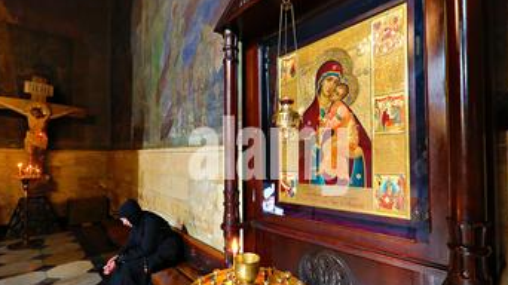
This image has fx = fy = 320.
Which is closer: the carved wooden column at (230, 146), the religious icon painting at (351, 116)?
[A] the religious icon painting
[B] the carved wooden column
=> [A] the religious icon painting
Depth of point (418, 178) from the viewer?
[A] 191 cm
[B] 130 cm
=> [B] 130 cm
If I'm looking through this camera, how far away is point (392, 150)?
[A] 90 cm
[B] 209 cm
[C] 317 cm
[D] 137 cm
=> [D] 137 cm
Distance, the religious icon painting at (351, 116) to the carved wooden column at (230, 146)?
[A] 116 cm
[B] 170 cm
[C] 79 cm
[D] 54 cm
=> [C] 79 cm
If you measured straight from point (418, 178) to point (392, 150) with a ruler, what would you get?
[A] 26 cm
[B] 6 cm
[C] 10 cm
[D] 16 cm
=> [D] 16 cm
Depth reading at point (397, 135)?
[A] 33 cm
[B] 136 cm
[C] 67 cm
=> [B] 136 cm
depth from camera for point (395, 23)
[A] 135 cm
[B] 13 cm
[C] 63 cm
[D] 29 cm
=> [A] 135 cm
